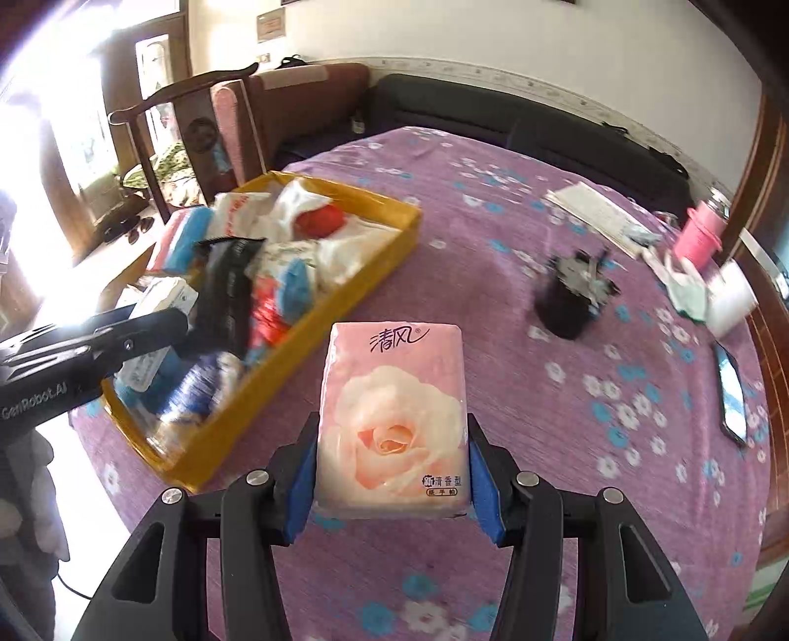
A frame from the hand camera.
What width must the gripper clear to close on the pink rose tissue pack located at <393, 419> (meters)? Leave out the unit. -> 0.052
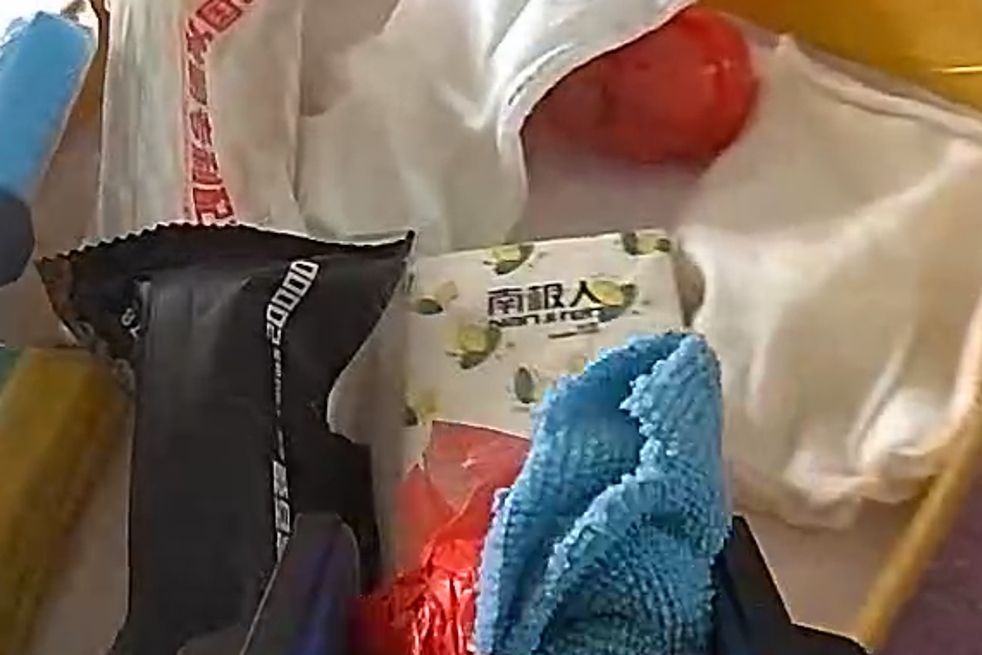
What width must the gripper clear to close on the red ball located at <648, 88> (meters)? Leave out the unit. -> 0.032
